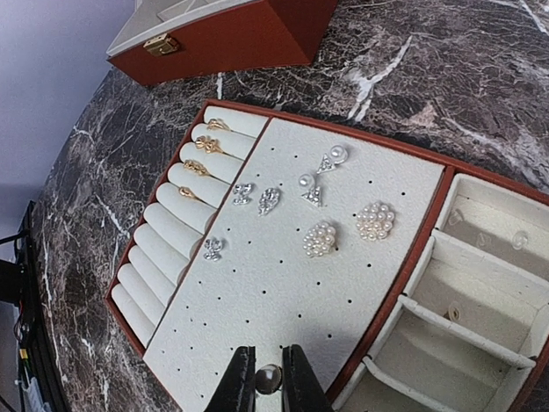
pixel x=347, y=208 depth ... 11.3 cm
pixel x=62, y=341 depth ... 24.0 cm
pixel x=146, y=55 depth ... 23.8 cm
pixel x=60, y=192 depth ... 36.4 cm
